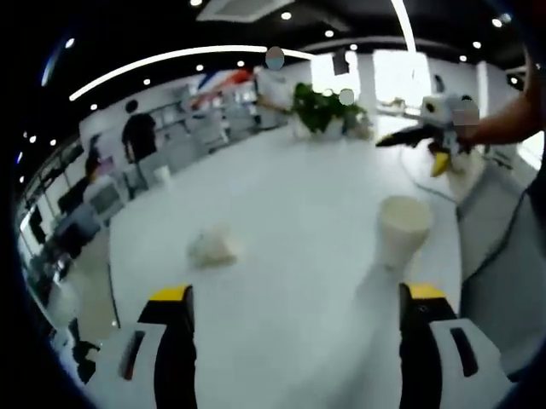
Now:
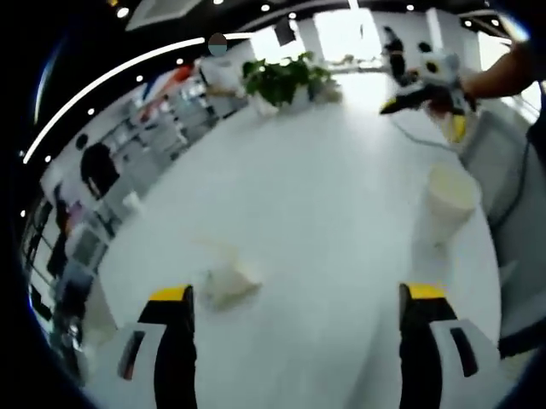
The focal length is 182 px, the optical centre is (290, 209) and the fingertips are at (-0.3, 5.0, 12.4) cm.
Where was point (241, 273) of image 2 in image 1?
[226, 244]
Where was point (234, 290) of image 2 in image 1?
[215, 254]
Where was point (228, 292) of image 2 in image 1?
[209, 254]
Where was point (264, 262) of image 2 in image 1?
[247, 242]
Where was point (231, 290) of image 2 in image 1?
[213, 254]
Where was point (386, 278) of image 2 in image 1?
[341, 285]
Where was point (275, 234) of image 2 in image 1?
[265, 228]
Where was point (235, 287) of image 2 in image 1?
[217, 252]
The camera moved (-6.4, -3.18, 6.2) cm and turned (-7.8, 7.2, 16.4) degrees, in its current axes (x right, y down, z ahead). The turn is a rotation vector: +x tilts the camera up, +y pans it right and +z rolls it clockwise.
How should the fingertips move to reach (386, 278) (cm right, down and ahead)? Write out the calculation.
Match in image 1: (341, 285)
Lens distortion: too large to triangulate
Depth ~ 20.0 cm
Right of the camera ~ 12.3 cm
Down from the camera ~ 8.9 cm
From the fingertips = (right, down, depth) - fingertips = (12.3, 8.9, 20.0) - (-0.3, 5.0, 12.4) = (12.6, 3.9, 7.6) cm
If I closed now, would that point be between the fingertips? no
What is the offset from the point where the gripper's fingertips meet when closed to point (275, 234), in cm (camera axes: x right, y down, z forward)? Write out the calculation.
Match in image 1: (265, 228)
Lens distortion: small
Without the rotation = (265, 228) rotated by (7.8, -7.2, -16.4) degrees = (245, 213)
Shift in x = 245 - 275 = -30 px
Pixels from centre = 245 - 290 = -45 px
Depth = (focal length * move right - pixels from centre * move ahead) / shift = (182 * (-6.4) - (-45) * 6.2) / (-30) = (-1164.8 - (-279)) / (-30) = -885.8 / (-30) = 29.5 cm
Right of the camera ~ -2.4 cm
Down from the camera ~ 4.2 cm
From the fingertips = (right, down, depth) - fingertips = (-2.4, 4.2, 29.5) - (-0.3, 5.0, 12.4) = (-2.1, -0.8, 17.1) cm
If I closed now, would that point be between the fingertips? no
